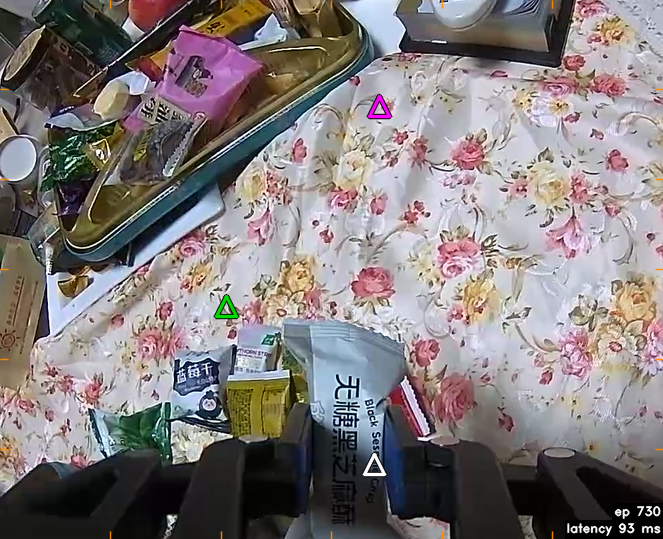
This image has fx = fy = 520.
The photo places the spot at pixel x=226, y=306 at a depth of 37.7 cm.
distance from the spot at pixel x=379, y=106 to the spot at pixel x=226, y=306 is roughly 18.1 cm
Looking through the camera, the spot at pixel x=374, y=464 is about 12.1 cm away.
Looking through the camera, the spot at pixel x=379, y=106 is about 36.0 cm away.
